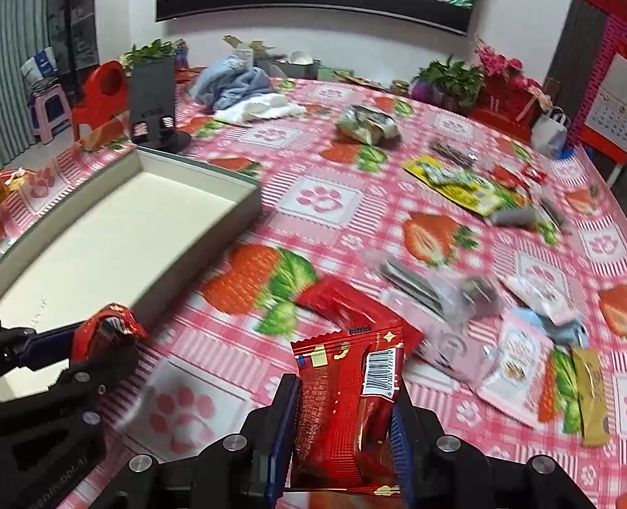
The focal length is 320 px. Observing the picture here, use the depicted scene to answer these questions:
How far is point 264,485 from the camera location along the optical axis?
5.8 cm

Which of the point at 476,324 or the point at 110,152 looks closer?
the point at 476,324

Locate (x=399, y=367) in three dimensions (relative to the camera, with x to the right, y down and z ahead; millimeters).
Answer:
(28, 36, 96)

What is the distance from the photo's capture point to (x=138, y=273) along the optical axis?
24.5cm

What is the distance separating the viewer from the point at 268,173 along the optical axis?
1.186 ft

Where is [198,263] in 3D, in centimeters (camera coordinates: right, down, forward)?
(-9.2, 0.5, 24.2)

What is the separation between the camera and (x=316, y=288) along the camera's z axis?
23.3 cm

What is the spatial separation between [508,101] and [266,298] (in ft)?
5.12

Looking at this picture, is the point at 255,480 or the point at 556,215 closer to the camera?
the point at 255,480

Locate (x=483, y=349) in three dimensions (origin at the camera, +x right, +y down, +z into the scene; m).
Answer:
(0.123, 0.066, 0.200)

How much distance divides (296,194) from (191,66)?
2125 millimetres

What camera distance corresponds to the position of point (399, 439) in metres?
0.07

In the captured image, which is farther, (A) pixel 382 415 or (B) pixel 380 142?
(B) pixel 380 142

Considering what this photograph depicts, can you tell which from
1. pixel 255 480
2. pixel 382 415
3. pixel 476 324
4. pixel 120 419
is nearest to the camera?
pixel 255 480

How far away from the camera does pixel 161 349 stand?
0.20m

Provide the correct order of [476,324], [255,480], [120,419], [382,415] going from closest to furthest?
[255,480] → [382,415] → [120,419] → [476,324]

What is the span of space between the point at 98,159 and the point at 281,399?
0.47 metres

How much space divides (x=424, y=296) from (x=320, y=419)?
16.7 cm

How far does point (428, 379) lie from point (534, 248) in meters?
0.23

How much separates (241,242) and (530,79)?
5.330 ft

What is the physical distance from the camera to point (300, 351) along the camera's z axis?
12.3 centimetres

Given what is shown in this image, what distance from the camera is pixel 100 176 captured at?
314mm

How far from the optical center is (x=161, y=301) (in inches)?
8.44
